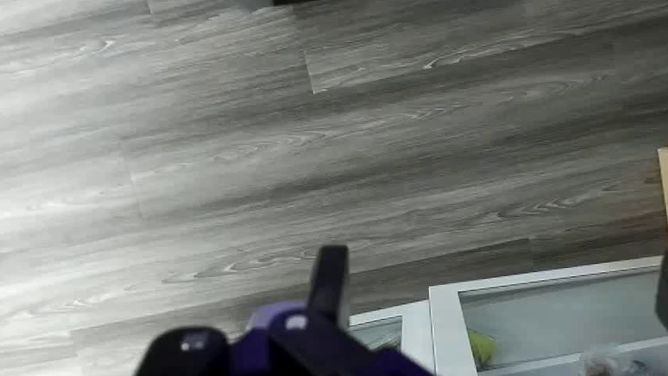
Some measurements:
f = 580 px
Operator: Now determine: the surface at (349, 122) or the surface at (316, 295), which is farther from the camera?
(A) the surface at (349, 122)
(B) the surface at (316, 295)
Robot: A
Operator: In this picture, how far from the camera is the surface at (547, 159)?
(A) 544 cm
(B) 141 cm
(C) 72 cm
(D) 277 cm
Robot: B
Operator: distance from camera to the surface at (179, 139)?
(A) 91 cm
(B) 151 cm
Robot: B
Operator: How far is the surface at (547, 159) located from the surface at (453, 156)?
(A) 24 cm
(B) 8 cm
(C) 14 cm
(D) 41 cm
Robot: A
